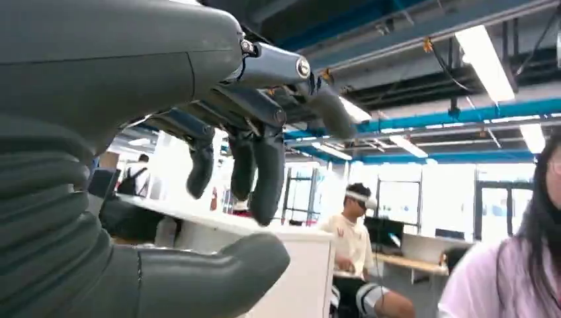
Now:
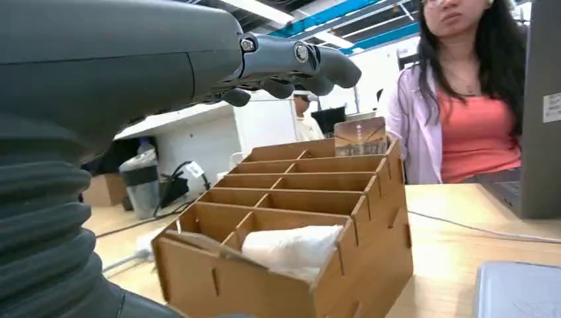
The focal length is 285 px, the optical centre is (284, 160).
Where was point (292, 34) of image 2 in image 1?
[367, 131]
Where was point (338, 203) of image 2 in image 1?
out of view
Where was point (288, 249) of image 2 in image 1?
out of view
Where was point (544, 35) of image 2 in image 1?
out of view
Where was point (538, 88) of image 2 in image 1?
out of view
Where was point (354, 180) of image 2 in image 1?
out of view
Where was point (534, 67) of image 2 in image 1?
out of view
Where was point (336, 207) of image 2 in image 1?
out of view
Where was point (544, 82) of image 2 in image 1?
out of view
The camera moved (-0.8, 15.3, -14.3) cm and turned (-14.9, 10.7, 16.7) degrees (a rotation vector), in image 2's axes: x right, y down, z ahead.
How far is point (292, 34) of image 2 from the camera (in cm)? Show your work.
Same point in image 1: (367, 131)
Lens distortion: small
Without the rotation = (367, 131) rotated by (14.9, -10.7, -16.7) degrees = (293, 39)
Shift in y = 39 - 34 = 5 px, too small to triangulate
Depth by eye: about 444.8 cm
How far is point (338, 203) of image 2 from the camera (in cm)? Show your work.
Same point in image 1: out of view, so can't triangulate
Depth by eye: about 22.4 cm
